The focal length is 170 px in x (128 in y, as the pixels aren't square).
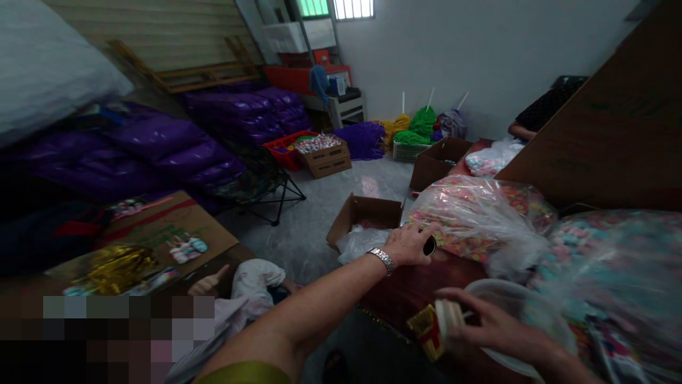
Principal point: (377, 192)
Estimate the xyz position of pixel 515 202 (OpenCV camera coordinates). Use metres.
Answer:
(0.428, 0.043, 0.529)

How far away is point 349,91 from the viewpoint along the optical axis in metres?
1.869

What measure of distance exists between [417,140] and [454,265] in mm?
1490

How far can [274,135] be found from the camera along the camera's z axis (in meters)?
1.719

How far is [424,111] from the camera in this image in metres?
1.666

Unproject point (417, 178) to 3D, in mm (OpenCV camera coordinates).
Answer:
(339, -150, 1426)

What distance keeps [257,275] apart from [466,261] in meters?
0.841

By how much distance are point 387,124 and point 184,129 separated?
5.833 ft

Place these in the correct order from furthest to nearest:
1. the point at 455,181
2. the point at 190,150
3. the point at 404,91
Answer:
the point at 404,91, the point at 190,150, the point at 455,181

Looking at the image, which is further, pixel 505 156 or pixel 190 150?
pixel 190 150

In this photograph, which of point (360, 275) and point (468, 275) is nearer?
point (360, 275)

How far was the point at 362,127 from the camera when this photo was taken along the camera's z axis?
6.265 ft

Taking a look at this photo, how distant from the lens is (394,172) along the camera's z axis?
5.895 feet

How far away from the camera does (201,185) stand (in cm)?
111.0

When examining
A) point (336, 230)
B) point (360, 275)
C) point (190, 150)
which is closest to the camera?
point (360, 275)

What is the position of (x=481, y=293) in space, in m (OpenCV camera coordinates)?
(0.249, 0.320, 0.407)

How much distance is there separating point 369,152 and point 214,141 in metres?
1.256

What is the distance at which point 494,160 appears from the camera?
0.704 m

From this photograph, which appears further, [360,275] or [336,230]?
[336,230]

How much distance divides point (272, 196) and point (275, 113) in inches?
42.45

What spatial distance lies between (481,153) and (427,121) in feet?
3.667

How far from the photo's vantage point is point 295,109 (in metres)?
1.792

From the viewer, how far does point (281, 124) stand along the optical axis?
68.78 inches
